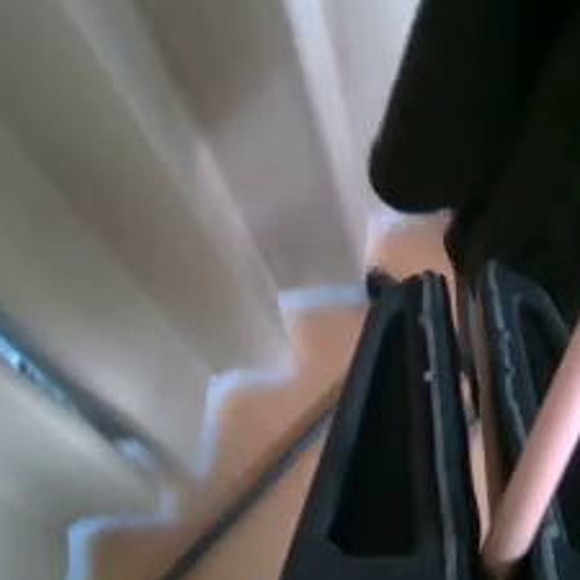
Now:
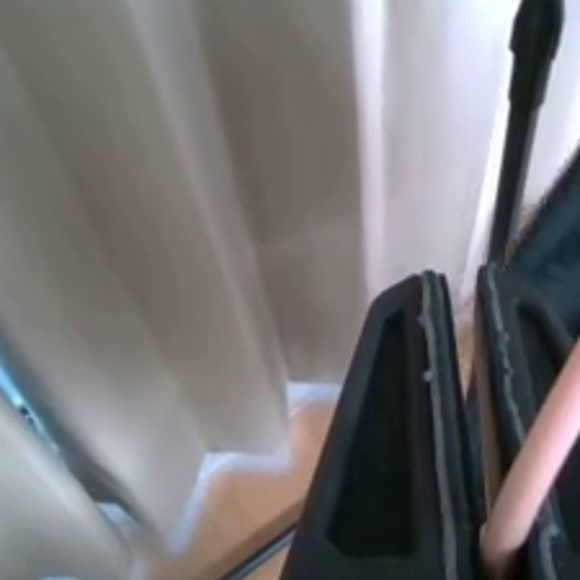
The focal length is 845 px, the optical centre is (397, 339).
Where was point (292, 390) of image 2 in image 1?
[284, 302]
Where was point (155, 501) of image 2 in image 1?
[169, 432]
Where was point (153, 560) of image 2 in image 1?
[179, 487]
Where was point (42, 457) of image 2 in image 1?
[50, 410]
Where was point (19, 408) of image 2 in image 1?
[17, 366]
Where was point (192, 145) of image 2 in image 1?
[124, 66]
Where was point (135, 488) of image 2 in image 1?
[146, 423]
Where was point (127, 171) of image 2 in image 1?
[64, 104]
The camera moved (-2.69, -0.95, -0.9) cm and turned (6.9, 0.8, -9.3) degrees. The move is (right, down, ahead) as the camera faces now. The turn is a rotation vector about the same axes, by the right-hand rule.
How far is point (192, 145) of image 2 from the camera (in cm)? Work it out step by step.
Same point in image 1: (124, 66)
Lens distortion: small
With the camera's turn undone = (124, 66) rotated by (-6.9, -0.8, 9.3) degrees = (159, 134)
Parallax in x = 159 − 192 = -33 px
Pixels from centre = 159 − 397 = -238 px
Depth = (focal length × move right − pixels from centre × move ahead) / parallax = (845 × (-2.69) − (-238) × (-0.9)) / (-33) = (-2273.05 − 214.2) / (-33) = -2487.25 / (-33) = 75.4 cm
